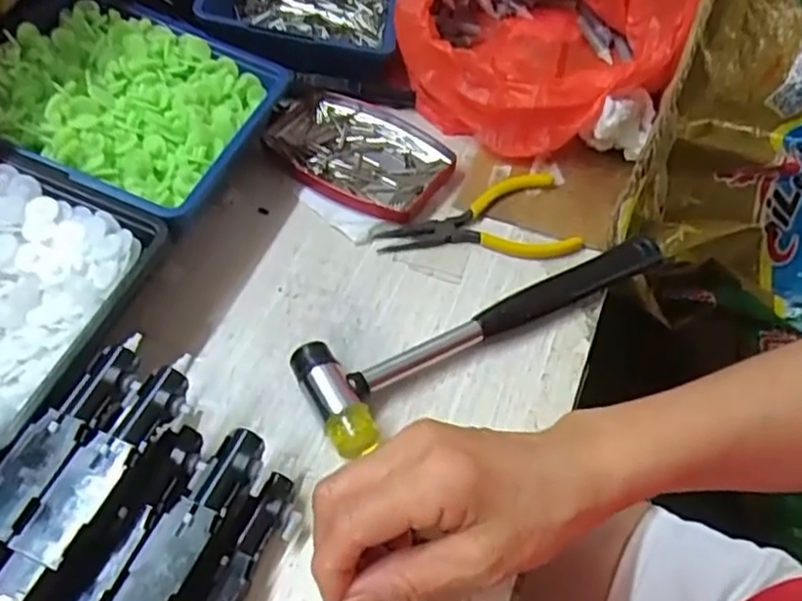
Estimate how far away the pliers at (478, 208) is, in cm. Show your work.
Edge pixels: (372, 238), (583, 239)
Real size parallel to the image plane: about 13.4 cm
Size in pixels = sqrt((583 - 372)^2 + (239 - 238)^2) = 211 px
Focal length: about 680 px
Depth = focal length * real size / size in pixels = 680 * 13.4 / 211 = 43.2 cm
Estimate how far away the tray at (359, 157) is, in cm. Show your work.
Edge pixels: (278, 116), (434, 194)
Real size parallel to the image plane: about 12.1 cm
Size in pixels = sqrt((434 - 278)^2 + (194 - 116)^2) = 174 px
Depth = focal length * real size / size in pixels = 680 * 12.1 / 174 = 47.3 cm
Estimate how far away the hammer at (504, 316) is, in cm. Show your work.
Edge pixels: (323, 428), (653, 240)
Real size parallel to the image plane: about 21.7 cm
Size in pixels = sqrt((653 - 323)^2 + (428 - 240)^2) = 380 px
Depth = focal length * real size / size in pixels = 680 * 21.7 / 380 = 38.8 cm
